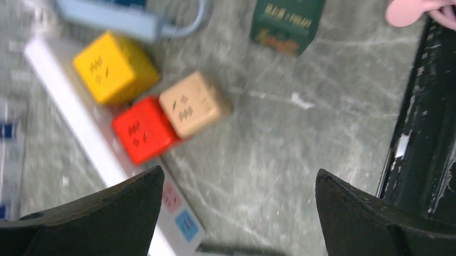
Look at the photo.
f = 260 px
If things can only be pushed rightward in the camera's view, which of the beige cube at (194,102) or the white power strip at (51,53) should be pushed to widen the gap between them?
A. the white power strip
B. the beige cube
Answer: B
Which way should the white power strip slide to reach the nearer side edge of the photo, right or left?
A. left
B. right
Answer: A
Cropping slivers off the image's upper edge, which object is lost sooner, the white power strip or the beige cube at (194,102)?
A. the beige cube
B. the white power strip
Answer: B
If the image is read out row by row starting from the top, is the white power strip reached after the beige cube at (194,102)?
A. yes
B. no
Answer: B
